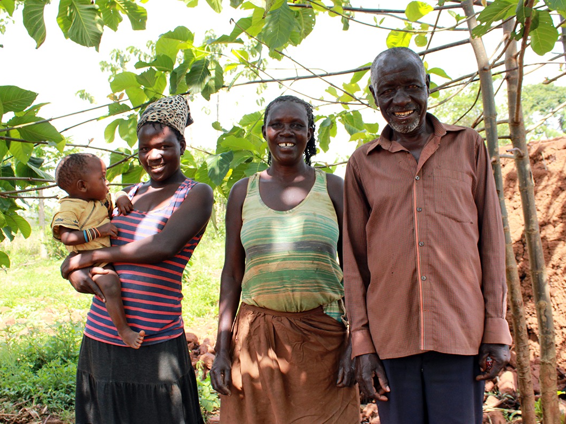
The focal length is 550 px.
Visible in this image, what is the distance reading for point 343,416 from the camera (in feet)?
6.07

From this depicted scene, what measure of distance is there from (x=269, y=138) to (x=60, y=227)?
816 mm

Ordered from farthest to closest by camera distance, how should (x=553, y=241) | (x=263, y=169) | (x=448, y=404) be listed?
(x=553, y=241) > (x=263, y=169) > (x=448, y=404)

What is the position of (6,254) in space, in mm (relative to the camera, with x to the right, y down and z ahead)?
(-1377, 212, 2756)

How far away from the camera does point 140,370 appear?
190 cm

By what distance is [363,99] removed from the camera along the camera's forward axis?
2.62 metres

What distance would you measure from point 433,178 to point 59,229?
4.34 ft

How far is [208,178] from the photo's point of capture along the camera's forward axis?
7.61 ft

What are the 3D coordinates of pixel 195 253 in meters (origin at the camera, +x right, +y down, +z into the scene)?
(-1.55, 0.73, 9.75)

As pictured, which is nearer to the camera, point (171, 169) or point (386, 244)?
point (386, 244)

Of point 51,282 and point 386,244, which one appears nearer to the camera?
point 386,244

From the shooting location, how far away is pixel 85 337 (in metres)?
2.01

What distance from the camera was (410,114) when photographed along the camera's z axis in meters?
1.57

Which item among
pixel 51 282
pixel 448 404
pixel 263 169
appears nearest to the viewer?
pixel 448 404

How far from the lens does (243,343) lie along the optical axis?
6.21 ft

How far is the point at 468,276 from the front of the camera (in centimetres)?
149

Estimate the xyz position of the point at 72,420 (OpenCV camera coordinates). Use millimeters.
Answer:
(-1212, 1200, 3180)

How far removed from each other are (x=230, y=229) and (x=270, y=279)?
0.88 ft

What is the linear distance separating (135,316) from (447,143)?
45.9 inches

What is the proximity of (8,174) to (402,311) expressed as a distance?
1934 mm

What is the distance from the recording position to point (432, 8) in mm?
2085

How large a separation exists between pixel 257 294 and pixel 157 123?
73 cm

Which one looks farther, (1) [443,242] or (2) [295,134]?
(2) [295,134]
